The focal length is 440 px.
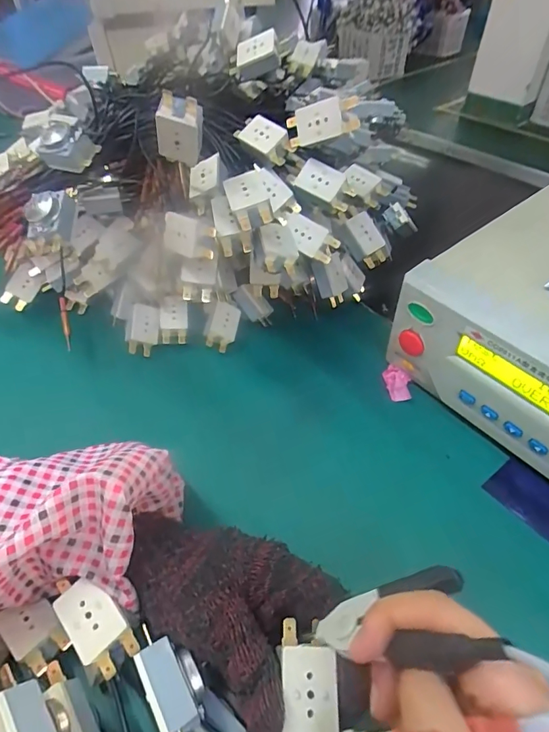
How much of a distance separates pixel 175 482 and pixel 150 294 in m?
0.200

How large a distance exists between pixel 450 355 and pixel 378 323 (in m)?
0.128

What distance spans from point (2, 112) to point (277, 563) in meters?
1.024

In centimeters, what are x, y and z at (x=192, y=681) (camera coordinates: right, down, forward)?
(-4.0, 15.3, 21.2)

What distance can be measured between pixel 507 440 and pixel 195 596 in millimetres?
263

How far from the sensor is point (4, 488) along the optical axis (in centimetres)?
25.0

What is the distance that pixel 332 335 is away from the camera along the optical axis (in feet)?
1.510

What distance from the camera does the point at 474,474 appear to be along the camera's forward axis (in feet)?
1.158

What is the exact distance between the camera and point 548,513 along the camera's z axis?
32.8 centimetres

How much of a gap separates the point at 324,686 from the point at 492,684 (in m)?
0.081

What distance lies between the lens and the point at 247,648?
0.686 ft

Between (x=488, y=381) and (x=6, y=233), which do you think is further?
(x=6, y=233)

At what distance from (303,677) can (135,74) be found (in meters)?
0.686

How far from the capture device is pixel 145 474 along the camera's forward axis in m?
0.259

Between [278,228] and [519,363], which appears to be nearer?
[519,363]

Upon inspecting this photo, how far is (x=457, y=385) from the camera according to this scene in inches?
14.25

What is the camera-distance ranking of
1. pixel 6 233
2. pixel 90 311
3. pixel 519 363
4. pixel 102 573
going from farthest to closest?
pixel 90 311
pixel 6 233
pixel 519 363
pixel 102 573

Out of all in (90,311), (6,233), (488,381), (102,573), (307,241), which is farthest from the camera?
(90,311)

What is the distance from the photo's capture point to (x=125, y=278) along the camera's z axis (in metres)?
0.434

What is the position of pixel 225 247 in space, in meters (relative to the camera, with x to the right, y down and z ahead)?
(-0.037, -0.090, 0.330)

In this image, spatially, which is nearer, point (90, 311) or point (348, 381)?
point (348, 381)

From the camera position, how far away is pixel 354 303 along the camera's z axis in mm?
484

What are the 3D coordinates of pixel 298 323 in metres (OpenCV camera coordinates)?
(0.026, -0.046, 0.470)
